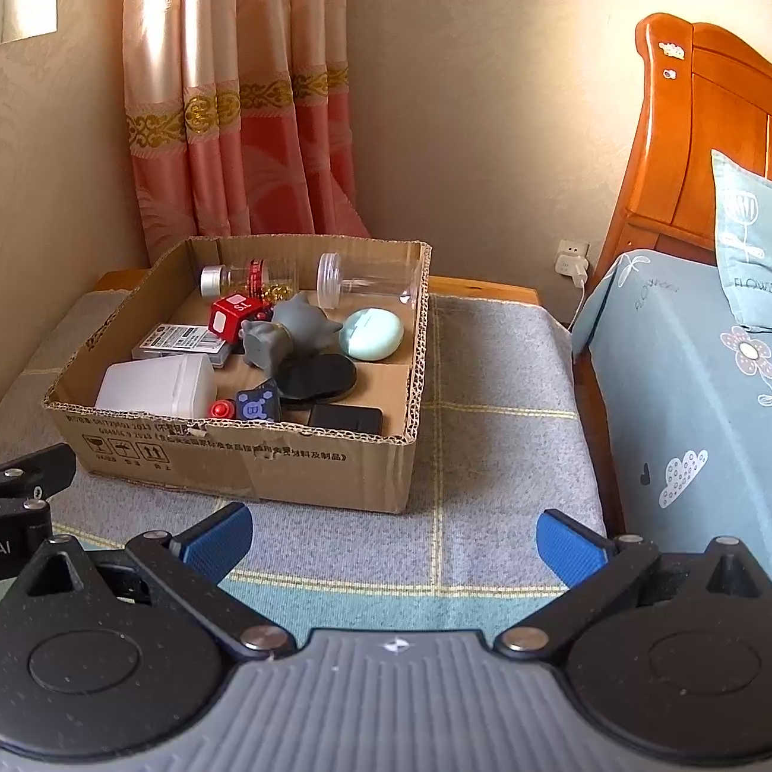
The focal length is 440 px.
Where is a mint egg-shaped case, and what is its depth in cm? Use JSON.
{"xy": [373, 335], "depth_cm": 35.0}
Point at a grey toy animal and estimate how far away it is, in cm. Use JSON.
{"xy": [284, 337], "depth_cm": 31.5}
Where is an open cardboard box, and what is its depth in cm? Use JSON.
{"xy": [243, 461], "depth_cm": 24.5}
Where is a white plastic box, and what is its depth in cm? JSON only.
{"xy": [157, 386], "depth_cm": 27.0}
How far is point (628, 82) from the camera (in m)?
0.734
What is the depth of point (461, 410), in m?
0.352
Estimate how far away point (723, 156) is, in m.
0.678
